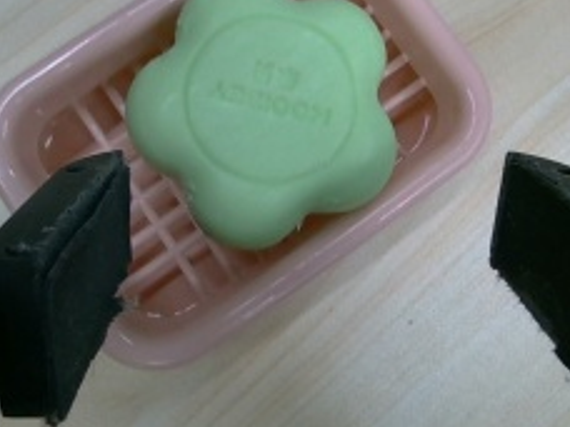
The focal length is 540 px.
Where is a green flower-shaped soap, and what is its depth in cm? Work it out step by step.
Location: (266, 108)
Endpoints: (150, 162), (383, 46)
Size in the image = √((383 - 150)² + (162 - 46)²) = 260 px
True size ≈ 6.1 cm
Distance = focal length × true size / size in the image = 540 × 6.1 / 260 = 12.7 cm
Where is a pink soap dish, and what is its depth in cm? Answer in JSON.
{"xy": [448, 78], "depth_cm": 15.0}
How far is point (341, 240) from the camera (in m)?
0.138
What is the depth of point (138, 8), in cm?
14.3
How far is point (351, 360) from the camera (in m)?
0.165
